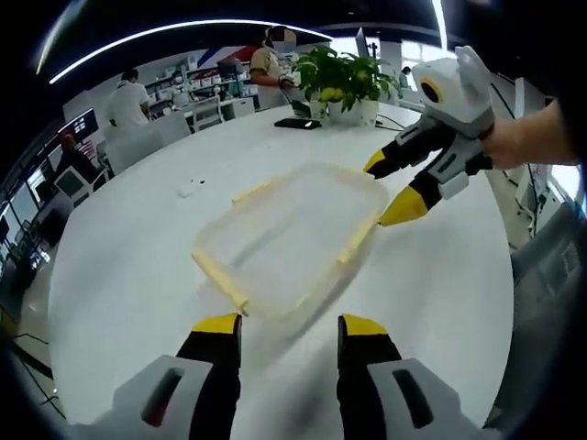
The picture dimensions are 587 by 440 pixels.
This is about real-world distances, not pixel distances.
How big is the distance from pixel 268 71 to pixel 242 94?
317.0 centimetres

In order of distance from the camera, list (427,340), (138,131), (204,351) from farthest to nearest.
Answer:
(138,131) > (427,340) > (204,351)

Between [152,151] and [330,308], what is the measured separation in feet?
3.160

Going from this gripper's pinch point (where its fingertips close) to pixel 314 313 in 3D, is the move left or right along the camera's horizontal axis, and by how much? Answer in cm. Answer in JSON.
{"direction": "right", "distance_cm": 2.4}

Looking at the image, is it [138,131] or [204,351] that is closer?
[204,351]

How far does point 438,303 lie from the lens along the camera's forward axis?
14.6 centimetres

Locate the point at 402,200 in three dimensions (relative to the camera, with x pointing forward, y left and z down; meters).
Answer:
(0.150, -0.099, -0.024)

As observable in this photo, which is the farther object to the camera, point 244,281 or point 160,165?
point 160,165

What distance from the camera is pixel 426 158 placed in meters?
0.178

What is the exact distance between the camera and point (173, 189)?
360mm

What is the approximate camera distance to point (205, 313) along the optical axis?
0.540 feet

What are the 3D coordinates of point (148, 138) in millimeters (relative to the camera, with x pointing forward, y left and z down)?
(658, 665, -416)

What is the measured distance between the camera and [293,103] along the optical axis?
0.724 m

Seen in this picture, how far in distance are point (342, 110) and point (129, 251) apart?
703mm

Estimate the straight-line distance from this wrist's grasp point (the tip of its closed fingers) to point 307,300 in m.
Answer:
0.054

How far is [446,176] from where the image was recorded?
0.121 metres

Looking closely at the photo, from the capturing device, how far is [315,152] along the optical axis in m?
0.423

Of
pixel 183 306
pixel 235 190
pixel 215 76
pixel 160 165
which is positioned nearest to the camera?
pixel 183 306

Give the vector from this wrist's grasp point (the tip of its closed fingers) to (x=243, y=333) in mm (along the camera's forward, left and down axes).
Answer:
(26, 39, 43)

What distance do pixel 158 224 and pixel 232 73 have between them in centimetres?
465.5

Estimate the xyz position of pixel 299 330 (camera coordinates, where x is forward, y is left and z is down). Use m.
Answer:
(0.150, -0.008, 0.088)

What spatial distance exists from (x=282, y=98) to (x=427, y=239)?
1449mm

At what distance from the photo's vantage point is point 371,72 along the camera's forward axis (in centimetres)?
44.3

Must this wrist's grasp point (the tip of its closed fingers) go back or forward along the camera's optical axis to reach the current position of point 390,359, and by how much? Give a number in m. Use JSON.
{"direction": "back", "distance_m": 0.066}

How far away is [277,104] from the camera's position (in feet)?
4.197

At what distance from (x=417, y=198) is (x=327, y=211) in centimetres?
13.7
